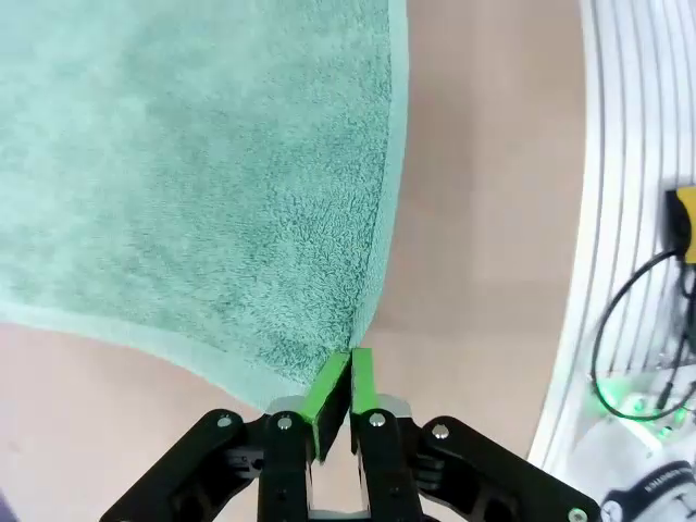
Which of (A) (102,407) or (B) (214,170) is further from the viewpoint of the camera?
(A) (102,407)

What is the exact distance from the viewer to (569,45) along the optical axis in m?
0.18

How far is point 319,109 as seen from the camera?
18.1 centimetres

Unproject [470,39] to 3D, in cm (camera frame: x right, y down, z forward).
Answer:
(6.9, -12.7, 18.7)

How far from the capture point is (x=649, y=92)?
0.31 m

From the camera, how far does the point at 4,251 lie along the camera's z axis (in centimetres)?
20.7

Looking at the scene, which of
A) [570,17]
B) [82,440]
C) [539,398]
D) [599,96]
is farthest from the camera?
[599,96]

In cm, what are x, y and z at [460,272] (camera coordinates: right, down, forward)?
(6.5, 0.3, 22.1)

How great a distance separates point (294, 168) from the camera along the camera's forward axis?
0.19 m

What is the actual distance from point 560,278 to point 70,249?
31.0 centimetres

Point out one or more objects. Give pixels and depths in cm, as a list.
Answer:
- towel [197, 163]: 19.8 cm

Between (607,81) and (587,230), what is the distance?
0.16 meters

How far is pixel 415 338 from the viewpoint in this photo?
0.761 ft

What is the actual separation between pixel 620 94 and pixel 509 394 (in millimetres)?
325

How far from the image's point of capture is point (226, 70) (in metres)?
0.18

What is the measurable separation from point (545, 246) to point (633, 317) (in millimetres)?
271

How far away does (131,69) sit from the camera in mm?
186
